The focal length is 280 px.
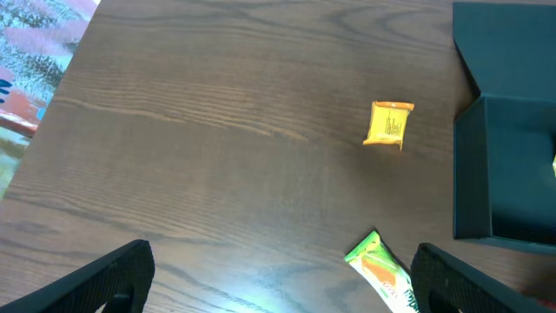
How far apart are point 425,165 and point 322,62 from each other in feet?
0.799

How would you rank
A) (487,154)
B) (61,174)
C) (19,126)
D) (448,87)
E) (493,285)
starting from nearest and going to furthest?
(493,285)
(487,154)
(448,87)
(61,174)
(19,126)

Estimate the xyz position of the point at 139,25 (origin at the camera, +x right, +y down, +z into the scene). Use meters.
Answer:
(-0.293, -0.273, 0.583)

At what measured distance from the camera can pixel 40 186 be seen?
1.614 feet

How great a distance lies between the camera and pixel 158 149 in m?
0.486

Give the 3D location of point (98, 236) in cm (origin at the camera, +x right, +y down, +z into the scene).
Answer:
(-29.2, 12.9, 45.0)

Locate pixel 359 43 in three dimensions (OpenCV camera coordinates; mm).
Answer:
(142, -202, 504)

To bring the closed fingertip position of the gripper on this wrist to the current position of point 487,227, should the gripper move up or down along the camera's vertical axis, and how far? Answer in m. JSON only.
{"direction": "down", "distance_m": 0.047}

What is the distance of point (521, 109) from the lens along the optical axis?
1.227 ft

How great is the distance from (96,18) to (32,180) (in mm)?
361

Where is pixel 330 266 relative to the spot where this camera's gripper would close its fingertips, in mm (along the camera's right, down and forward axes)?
(72, 120, 299)

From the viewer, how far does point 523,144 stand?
411 mm

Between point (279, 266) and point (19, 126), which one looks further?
point (19, 126)

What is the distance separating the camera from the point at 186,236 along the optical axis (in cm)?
43.3

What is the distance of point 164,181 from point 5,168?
33.0cm

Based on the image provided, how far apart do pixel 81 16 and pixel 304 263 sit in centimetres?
91.7

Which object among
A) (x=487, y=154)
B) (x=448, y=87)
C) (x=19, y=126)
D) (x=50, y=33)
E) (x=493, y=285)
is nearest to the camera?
(x=493, y=285)

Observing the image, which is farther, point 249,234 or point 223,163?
point 223,163

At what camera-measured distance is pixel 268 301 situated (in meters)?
0.390

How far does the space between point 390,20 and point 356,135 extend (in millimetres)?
237

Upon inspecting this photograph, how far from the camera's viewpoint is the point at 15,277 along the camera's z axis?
44.5 cm

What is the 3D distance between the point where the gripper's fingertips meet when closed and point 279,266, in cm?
33.1

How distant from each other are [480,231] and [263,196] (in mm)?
285

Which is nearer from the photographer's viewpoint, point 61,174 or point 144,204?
point 144,204

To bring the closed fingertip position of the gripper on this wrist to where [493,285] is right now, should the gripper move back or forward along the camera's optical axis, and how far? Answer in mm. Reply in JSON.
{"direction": "back", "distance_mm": 31}

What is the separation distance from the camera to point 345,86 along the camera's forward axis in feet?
1.576

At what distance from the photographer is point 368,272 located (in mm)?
370
